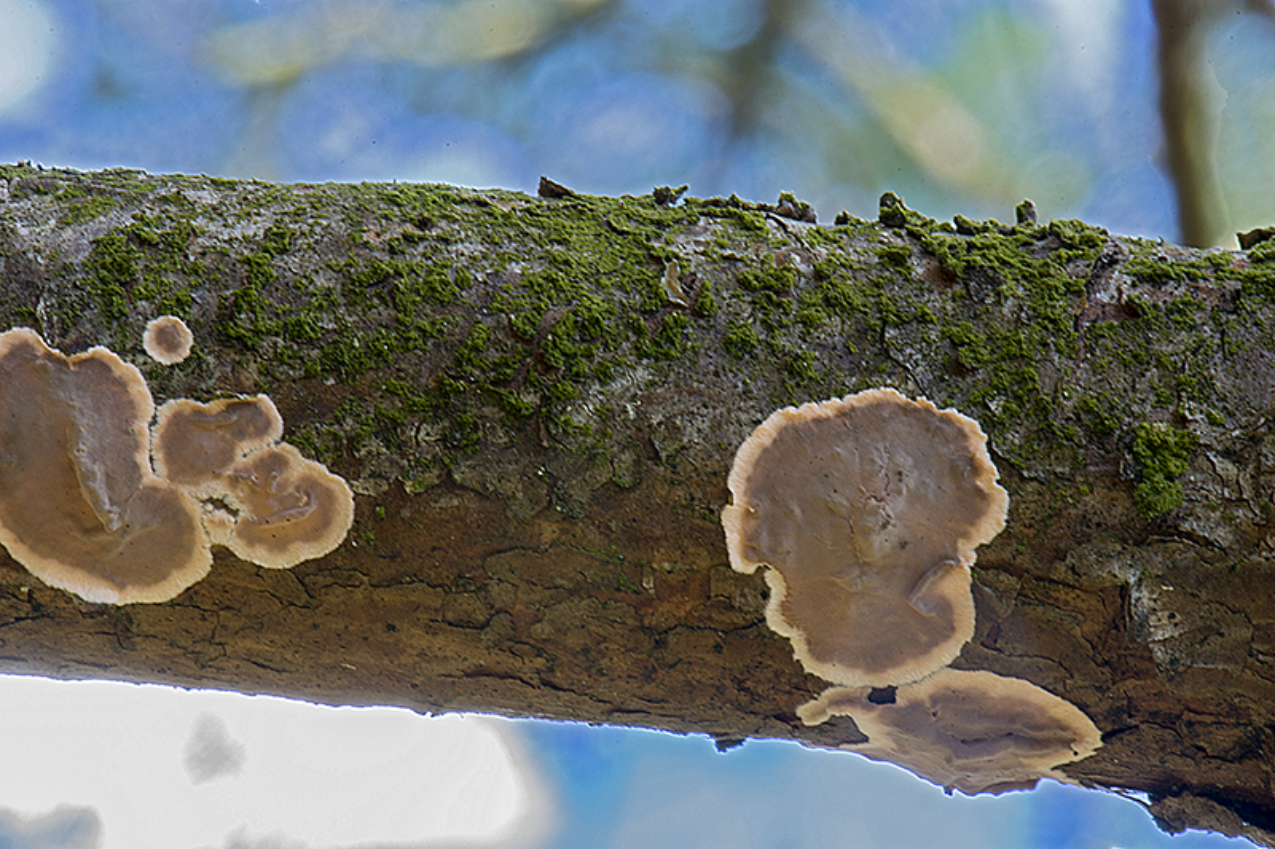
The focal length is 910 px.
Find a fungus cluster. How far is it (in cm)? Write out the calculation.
Pixel: (891, 583)
Opposite edges: (799, 408), (1000, 790)
Apparent size = √((1000 - 799)² + (790 - 408)²) = 432 px
Real size ≈ 5.4 cm
Distance = focal length × real size / apparent size = 910 × 5.4 / 432 = 11.4 cm
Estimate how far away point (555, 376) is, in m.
0.116
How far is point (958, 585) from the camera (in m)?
0.114
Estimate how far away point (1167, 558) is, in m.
0.114
